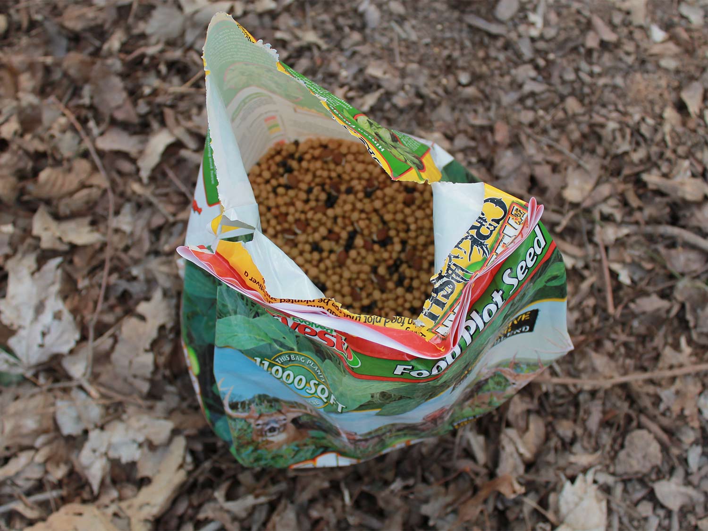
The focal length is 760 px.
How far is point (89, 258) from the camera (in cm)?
65.8
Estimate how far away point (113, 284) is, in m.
0.66
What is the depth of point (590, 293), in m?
0.66
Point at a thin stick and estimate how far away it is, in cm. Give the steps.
Pixel: (107, 233)
Edge pixels: (61, 102), (88, 378)
Size in pixels = √((88 - 61)² + (378 - 102)²) = 277 px
Physical size ≈ 24.8 cm
Depth = focal length · physical size / size in pixels = 760 · 24.8 / 277 = 68.0 cm
